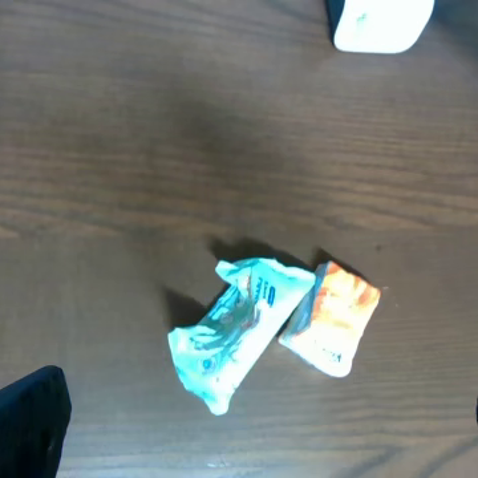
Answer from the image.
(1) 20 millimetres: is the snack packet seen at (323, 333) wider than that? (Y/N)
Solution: Y.
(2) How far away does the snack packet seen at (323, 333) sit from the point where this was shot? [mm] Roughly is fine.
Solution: 317
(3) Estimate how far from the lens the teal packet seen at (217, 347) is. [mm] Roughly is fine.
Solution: 296
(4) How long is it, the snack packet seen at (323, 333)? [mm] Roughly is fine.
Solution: 74
